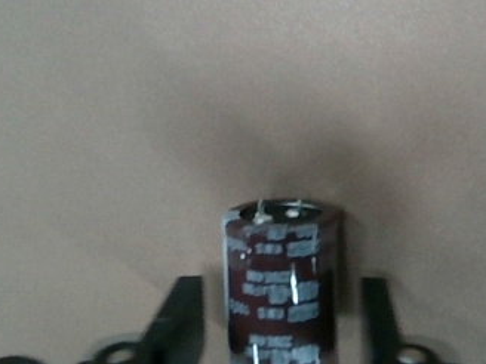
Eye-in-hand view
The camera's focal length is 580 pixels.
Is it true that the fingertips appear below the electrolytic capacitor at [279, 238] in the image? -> Yes.
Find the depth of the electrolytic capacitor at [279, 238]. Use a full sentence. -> The electrolytic capacitor at [279, 238] is at a depth of 0.138 metres.
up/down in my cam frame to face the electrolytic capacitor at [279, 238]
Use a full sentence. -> In the camera picture, the jaws need to travel toward the electrolytic capacitor at [279, 238] by going up.
